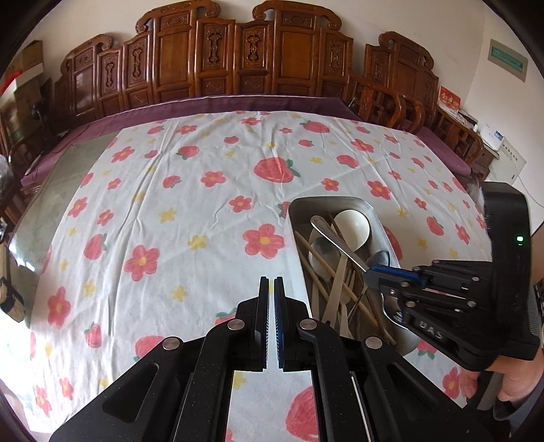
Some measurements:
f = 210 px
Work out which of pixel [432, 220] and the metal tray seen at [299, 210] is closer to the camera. The metal tray seen at [299, 210] is closest.
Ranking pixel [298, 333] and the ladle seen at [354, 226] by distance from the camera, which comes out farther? The more distant is the ladle seen at [354, 226].
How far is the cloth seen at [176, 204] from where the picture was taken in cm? Approximately 30.6 cm.
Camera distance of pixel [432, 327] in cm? Somewhere near 9.4 cm.
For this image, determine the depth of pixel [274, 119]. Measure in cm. Looks like 52.2 cm.
